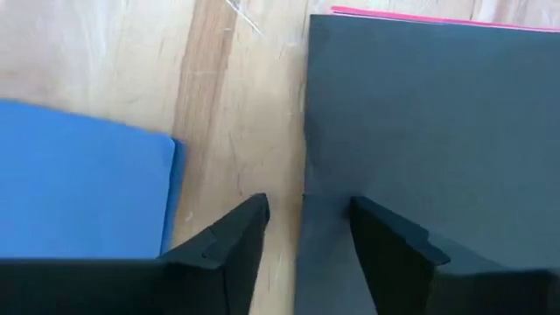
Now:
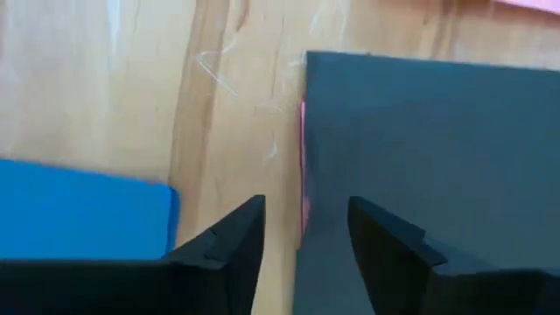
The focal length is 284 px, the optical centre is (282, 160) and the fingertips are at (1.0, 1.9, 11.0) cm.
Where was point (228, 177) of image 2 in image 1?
[243, 131]
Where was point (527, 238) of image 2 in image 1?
out of view
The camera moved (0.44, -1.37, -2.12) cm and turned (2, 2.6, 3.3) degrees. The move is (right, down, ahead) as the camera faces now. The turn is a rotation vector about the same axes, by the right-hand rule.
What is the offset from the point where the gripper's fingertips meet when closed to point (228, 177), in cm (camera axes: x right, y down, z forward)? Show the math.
Match in image 1: (243, 131)
Lens distortion: small
Corrected for the turn = (243, 131) rotated by (-2, -2.6, -3.3) degrees = (229, 143)
Disparity in y = 143 − 177 = -34 px
Pixels from centre = 143 − 160 = -17 px
Depth = (focal length × move down − pixels from centre × move ahead) ÷ disparity = (284 × (-1.37) − (-17) × (-2.12)) ÷ (-34) = (-389.08 − 36.04) ÷ (-34) = -425.12 ÷ (-34) = 12.5 cm
Right of the camera = (x − centre x) × depth ÷ focal length = (228 − 282) × 12.5 ÷ 284 = -2.4 cm
Down from the camera = (y − centre y) × depth ÷ focal length = (177 − 160) × 12.5 ÷ 284 = 0.7 cm
Offset = (right, down, depth) − fingertips = (-2.4, 0.7, 12.5) − (1.0, 1.9, 11.0) = (-3.4, -1.2, 1.5) cm
Between the fingers? no
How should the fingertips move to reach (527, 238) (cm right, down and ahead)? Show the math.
Match in image 1: out of view, so can't triangulate
Depth ≈ 13.9 cm
Right of the camera = (x − centre x) × depth ÷ focal length = (527 − 282) × 13.9 ÷ 284 = 12.0 cm
Down from the camera = (y − centre y) × depth ÷ focal length = (238 − 160) × 13.9 ÷ 284 = 3.8 cm
Offset = (right, down, depth) − fingertips = (12.0, 3.8, 13.9) − (1.0, 1.9, 11.0) = (11.0, 1.9, 2.9) cm
Between the fingers? no
